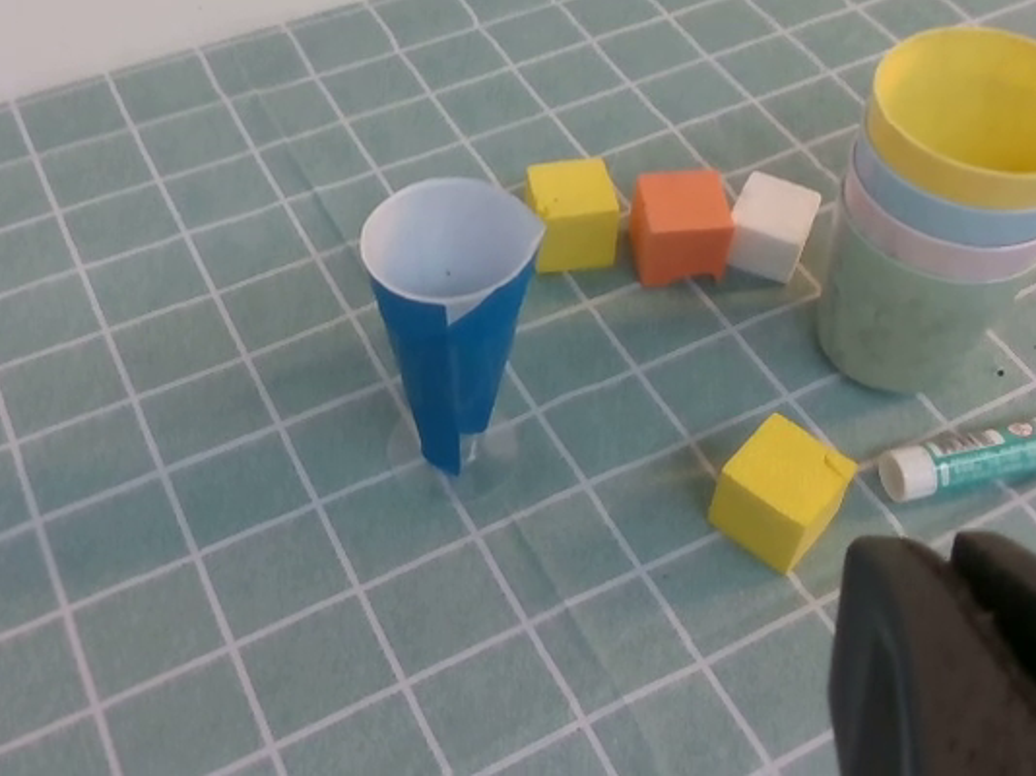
### Please compare the white cube at pixel [773, 226] and the light blue cup at pixel [943, 210] and say which is nearer to the camera.
[1] the light blue cup
[2] the white cube
1

### Give your best guess for how wide the white cube at pixel [773, 226] is.
[1] 60 millimetres
[2] 33 millimetres
2

### what depth is the pink cup at pixel [932, 251] at
[1] 403 millimetres
[2] 276 millimetres
1

### Length of the straight line joining the white cube at pixel [773, 226] and the light blue cup at pixel [943, 210]?
[1] 117 millimetres
[2] 26 millimetres
[3] 43 millimetres
[4] 71 millimetres
1

